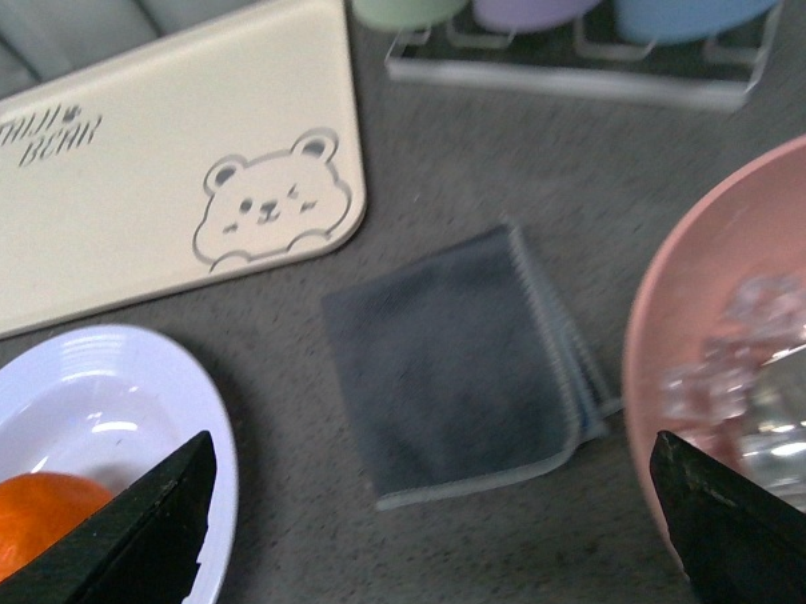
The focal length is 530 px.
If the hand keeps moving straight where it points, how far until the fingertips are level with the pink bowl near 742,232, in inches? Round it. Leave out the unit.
4

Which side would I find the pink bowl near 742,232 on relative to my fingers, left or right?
right

